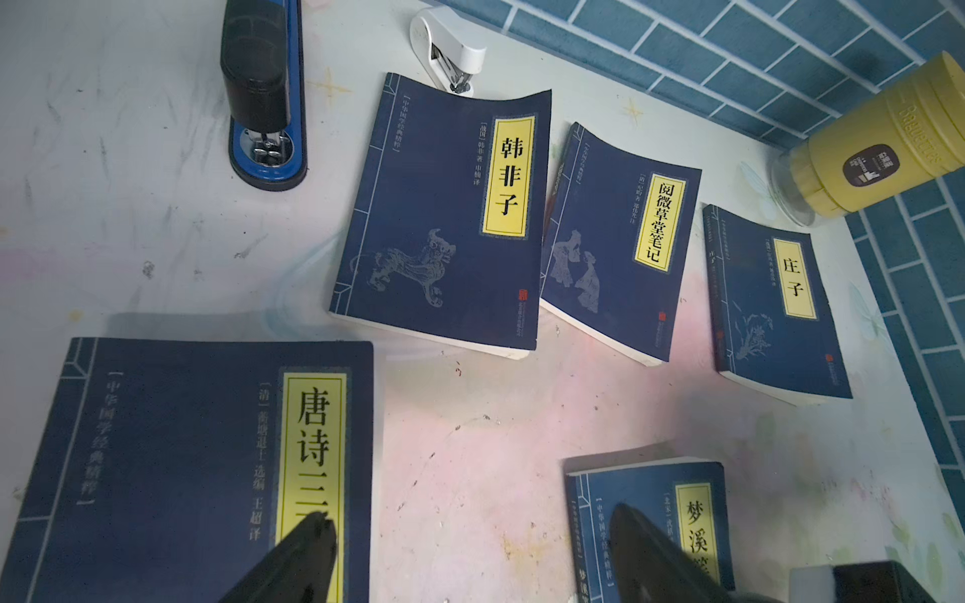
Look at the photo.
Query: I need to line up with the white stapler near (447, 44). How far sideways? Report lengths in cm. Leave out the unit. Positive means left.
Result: 1.8
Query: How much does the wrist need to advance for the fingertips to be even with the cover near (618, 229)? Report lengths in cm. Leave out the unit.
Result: 23.7
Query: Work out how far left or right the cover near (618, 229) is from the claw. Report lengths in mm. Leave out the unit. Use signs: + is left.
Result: -129
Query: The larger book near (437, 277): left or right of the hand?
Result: left
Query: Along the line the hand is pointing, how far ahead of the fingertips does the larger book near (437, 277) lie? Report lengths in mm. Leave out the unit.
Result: 147
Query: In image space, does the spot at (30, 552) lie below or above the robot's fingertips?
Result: below
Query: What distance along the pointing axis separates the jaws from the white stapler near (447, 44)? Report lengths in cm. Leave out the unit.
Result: 24.6
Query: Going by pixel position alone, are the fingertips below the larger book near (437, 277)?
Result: yes
